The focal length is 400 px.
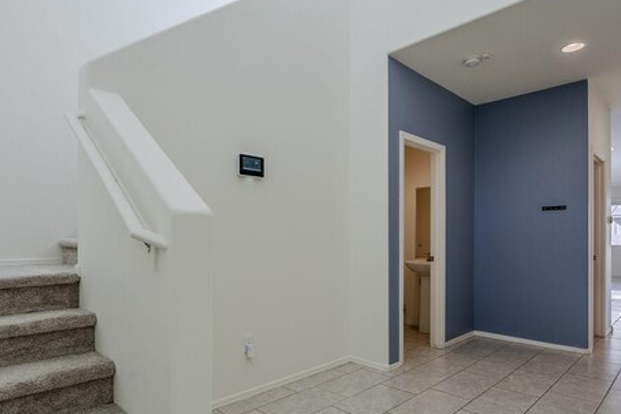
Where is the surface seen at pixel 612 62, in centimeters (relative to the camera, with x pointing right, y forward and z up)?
(270, 360, 128)

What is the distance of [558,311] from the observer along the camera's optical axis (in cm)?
401

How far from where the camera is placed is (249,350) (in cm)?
286

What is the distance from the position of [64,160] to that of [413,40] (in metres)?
2.99

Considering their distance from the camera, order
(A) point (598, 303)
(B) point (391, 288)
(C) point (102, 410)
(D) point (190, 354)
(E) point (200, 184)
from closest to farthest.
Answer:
(D) point (190, 354) → (C) point (102, 410) → (E) point (200, 184) → (B) point (391, 288) → (A) point (598, 303)

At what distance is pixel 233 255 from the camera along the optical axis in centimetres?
283

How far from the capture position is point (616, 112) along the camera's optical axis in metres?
5.41

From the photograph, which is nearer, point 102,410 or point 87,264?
point 102,410

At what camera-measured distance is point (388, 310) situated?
3435mm

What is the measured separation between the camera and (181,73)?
2674 mm

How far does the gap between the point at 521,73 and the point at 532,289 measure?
2237 mm

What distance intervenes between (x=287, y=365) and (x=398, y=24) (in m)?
3.01

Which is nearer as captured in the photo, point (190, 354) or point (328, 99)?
point (190, 354)

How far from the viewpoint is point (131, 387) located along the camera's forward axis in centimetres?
162

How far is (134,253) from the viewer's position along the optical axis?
1.63m

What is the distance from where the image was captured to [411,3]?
11.2 ft

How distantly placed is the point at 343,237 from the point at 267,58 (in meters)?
1.66

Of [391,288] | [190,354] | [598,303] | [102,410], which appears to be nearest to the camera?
[190,354]

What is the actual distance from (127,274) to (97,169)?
1.74 ft

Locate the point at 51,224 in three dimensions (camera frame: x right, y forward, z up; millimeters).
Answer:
(-2027, 3137, -151)

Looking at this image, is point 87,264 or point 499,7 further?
point 499,7

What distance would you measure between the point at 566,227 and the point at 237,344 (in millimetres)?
3486

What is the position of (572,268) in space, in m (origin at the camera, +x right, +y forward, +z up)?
(2.67, 3.95, -0.64)
